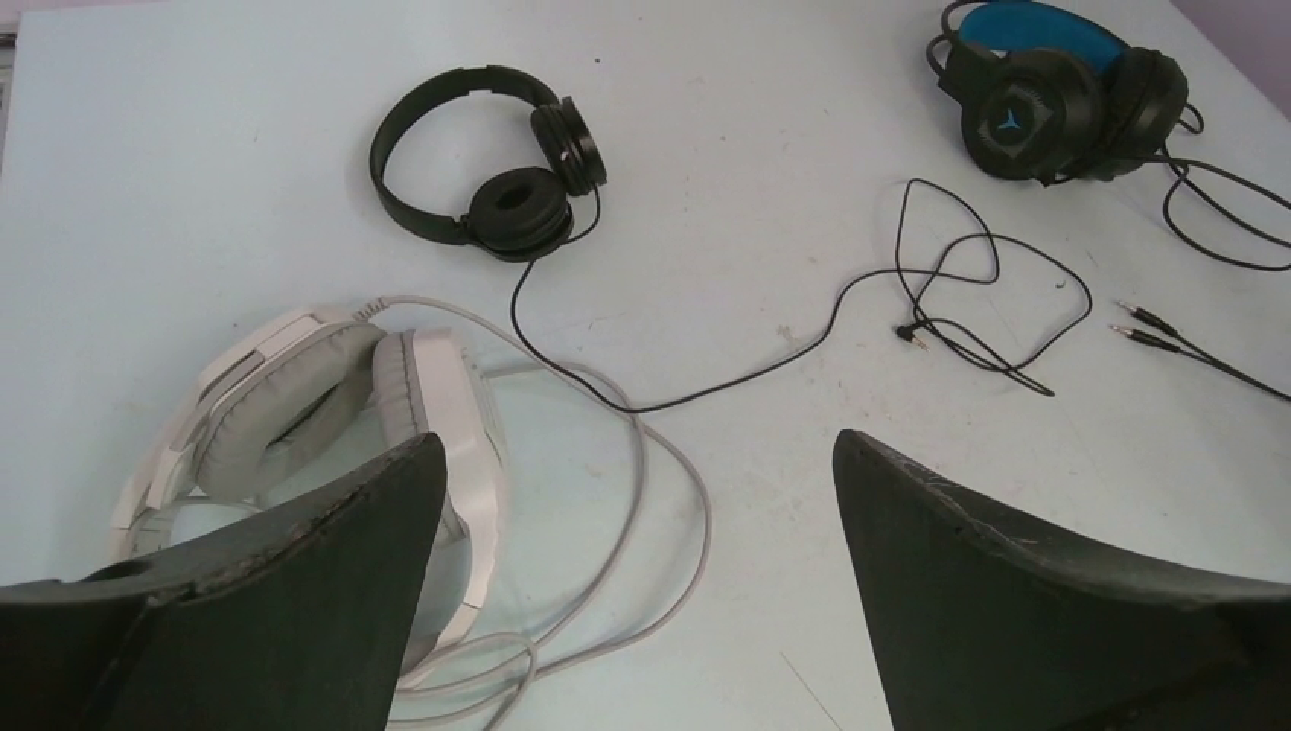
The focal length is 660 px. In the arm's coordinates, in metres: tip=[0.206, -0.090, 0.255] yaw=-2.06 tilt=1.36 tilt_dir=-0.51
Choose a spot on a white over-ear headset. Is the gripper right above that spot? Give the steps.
White over-ear headset: at (306, 428)
Going straight down, the gripper lands at: (602, 601)
Error right in the image: about -0.164 m
Error up in the image: about 0.079 m
Image right, in the arm's axes = (cos(yaw), sin(yaw)) = (cos(-2.06), sin(-2.06)) = (-0.470, -0.883)
Image up, in the arm's axes = (-sin(yaw), cos(yaw)) = (0.883, -0.470)
Move = error right * image right + error up * image up = -0.164 * (-0.470, -0.883) + 0.079 * (0.883, -0.470) = (0.147, 0.108) m
New position = tip + move = (0.206, -0.090) + (0.147, 0.108) = (0.353, 0.018) m
Length of the move = sqrt(0.147^2 + 0.108^2) = 0.182 m
Lined up (within 0.02 m)? 0.182 >= 0.02, so no
